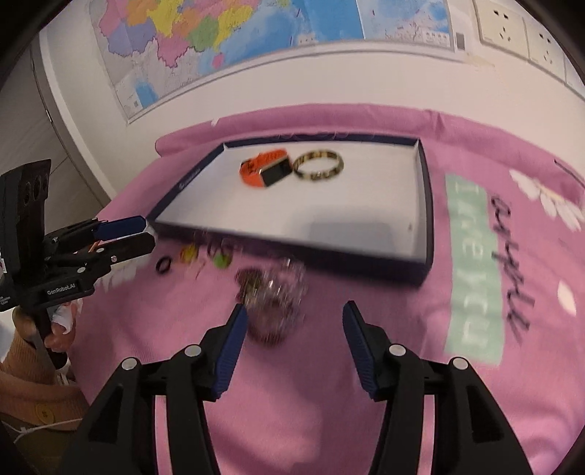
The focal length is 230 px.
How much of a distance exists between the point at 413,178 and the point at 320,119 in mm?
198

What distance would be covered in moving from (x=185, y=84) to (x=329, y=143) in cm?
39.6

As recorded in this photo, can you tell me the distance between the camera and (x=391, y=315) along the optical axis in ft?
0.432

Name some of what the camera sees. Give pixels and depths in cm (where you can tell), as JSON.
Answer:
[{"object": "black ring", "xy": [163, 264]}, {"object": "orange watch", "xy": [264, 168], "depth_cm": 23.6}, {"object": "tortoiseshell bangle", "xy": [319, 166]}, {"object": "blurred purple beaded bracelet", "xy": [272, 296]}]

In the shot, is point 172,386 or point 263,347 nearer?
point 172,386

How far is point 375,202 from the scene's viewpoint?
0.199 metres

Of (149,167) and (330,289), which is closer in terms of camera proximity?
(330,289)

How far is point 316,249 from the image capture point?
144mm

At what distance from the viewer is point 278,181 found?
0.252m

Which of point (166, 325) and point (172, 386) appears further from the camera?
point (166, 325)

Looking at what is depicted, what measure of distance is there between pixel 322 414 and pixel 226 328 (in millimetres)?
77

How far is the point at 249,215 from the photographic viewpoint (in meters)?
0.227

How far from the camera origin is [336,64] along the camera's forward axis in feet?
0.820

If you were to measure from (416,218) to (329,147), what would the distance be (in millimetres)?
151

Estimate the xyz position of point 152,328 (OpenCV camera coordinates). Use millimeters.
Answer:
(-129, 69, 166)

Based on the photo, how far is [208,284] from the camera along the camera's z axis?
0.603 ft

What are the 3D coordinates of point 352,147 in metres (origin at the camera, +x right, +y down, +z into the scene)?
(0.074, -0.132, 0.253)

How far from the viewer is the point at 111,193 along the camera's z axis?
3.426 ft
